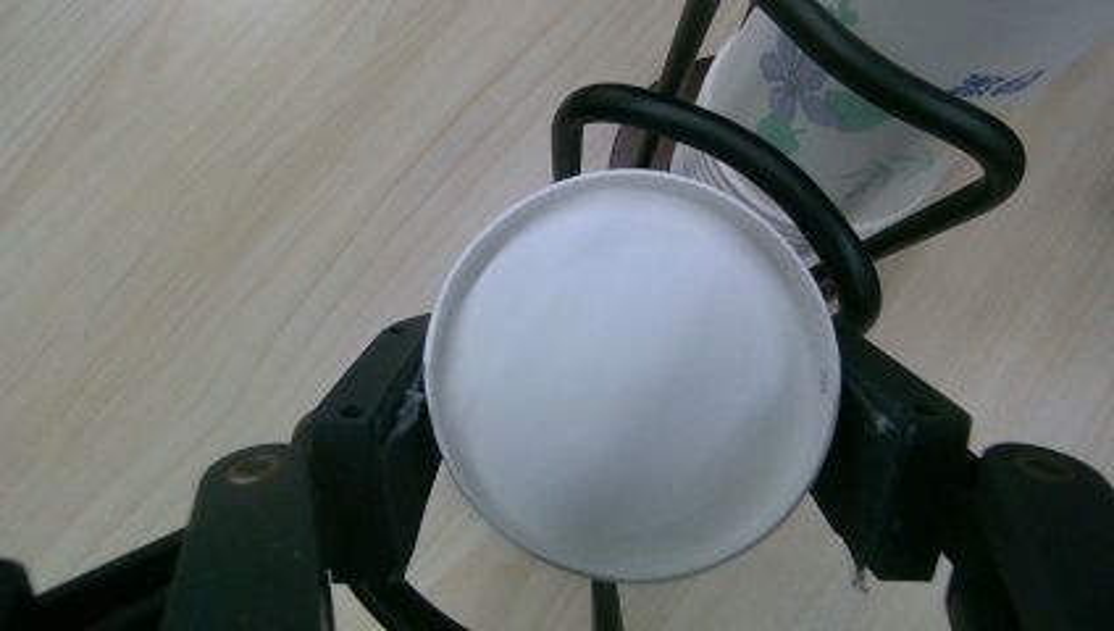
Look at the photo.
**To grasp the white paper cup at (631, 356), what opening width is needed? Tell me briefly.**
roughly 2 inches

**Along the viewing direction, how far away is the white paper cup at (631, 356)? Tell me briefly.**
Approximately 3 inches.

